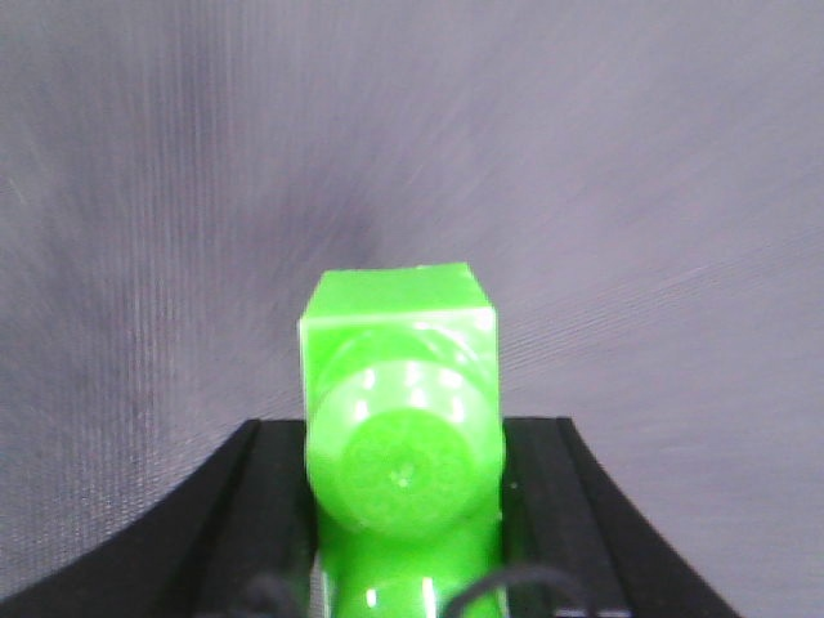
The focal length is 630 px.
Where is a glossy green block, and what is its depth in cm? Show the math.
Position in the image: (399, 344)
Edge pixels: (307, 449), (502, 437)
Span in the image = sqrt((502 - 307)**2 + (449 - 437)**2) = 195 px
True span ~ 2.8 cm
Depth = focal length * true span / span in the image = 630 * 2.8 / 195 = 9.0 cm
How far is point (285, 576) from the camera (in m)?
0.073
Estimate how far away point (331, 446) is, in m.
0.088
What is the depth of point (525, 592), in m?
0.074
